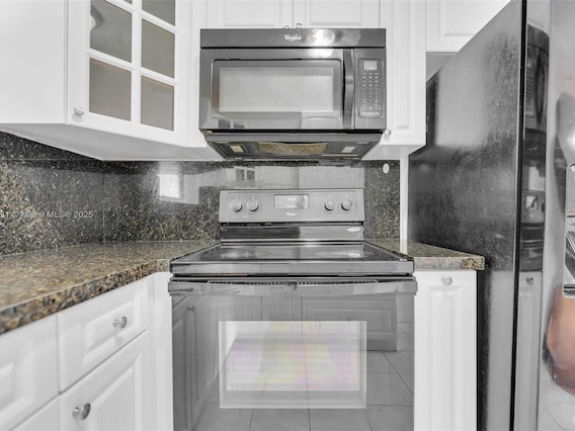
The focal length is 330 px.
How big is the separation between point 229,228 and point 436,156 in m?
1.01

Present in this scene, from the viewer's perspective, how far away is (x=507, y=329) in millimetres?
1001

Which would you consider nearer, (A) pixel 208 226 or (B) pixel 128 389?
(B) pixel 128 389

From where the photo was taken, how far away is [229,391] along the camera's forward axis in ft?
3.41

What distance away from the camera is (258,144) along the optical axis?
56.8 inches

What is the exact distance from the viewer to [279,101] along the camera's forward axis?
4.28 feet

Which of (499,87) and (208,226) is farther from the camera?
(208,226)

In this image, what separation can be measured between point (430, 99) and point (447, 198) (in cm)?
48

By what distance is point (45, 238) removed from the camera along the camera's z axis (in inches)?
51.4

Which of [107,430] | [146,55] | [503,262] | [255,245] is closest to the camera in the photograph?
[107,430]

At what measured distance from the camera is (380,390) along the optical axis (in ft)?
3.45

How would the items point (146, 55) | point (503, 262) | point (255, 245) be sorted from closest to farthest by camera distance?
point (503, 262) → point (146, 55) → point (255, 245)

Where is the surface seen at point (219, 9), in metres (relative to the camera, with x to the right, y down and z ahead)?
(-0.28, -0.85, 1.36)

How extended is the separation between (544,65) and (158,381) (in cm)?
149

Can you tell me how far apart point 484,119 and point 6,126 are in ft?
5.10

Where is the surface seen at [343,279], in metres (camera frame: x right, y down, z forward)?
(0.18, 0.21, 1.07)

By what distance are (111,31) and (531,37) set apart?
1.31 meters

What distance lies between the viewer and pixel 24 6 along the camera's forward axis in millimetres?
981

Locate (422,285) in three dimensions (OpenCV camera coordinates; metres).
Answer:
(0.46, 0.24, 1.12)

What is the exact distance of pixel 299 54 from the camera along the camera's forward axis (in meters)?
1.28

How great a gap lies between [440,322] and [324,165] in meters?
0.95

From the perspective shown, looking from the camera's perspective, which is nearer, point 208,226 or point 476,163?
point 476,163

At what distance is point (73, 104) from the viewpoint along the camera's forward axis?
3.30ft
